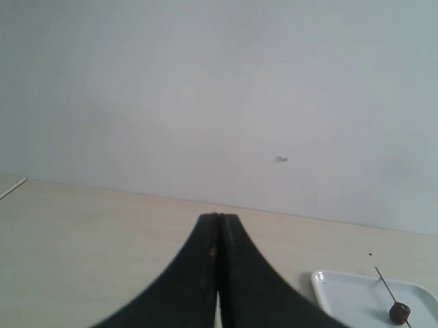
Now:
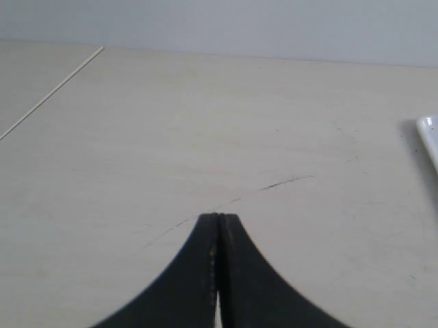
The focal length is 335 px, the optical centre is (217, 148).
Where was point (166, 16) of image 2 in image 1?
[97, 157]
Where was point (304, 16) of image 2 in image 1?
[220, 170]
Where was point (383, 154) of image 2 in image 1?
hidden
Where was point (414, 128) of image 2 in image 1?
[309, 283]
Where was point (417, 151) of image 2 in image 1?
hidden
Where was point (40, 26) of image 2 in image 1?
out of view
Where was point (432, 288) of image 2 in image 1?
out of view
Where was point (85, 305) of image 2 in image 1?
out of view
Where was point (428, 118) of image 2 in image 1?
[320, 272]
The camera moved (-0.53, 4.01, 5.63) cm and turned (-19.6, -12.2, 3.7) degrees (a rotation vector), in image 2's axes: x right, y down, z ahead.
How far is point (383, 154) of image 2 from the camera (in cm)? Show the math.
Match in image 1: hidden, so can't triangulate
Depth ≈ 41.8 cm
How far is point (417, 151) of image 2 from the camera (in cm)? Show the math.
Match in image 1: hidden, so can't triangulate
Depth ≈ 42.2 cm
